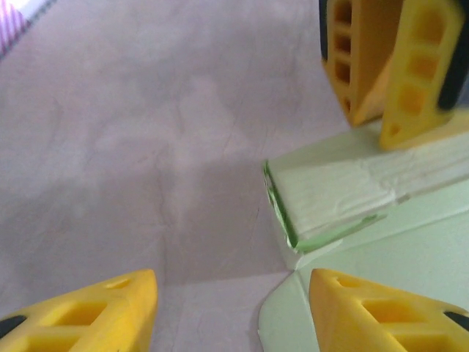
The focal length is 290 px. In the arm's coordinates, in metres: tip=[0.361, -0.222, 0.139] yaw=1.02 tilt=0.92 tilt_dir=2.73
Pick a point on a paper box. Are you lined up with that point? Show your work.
Paper box: at (334, 195)
Where the gripper would land if lowered straight down: (264, 301)
Gap right in the picture ≈ 0.040 m
Gap up in the picture ≈ 0.035 m
Picture right, in the arm's axes = (cos(yaw), sin(yaw)) = (cos(1.02), sin(1.02)) = (0.523, 0.852)
Picture up, in the arm's axes = (-sin(yaw), cos(yaw)) = (-0.852, 0.523)
Move = gap right · picture right + gap up · picture up = 0.040 · (0.523, 0.852) + 0.035 · (-0.852, 0.523) = (-0.009, 0.052) m
New position = tip + move = (0.361, -0.222) + (-0.009, 0.052) = (0.352, -0.170) m
Length of the move = √((-0.009)² + 0.052²) = 0.053 m
Lined up (within 0.02 m)? 0.053 ≥ 0.02, so no
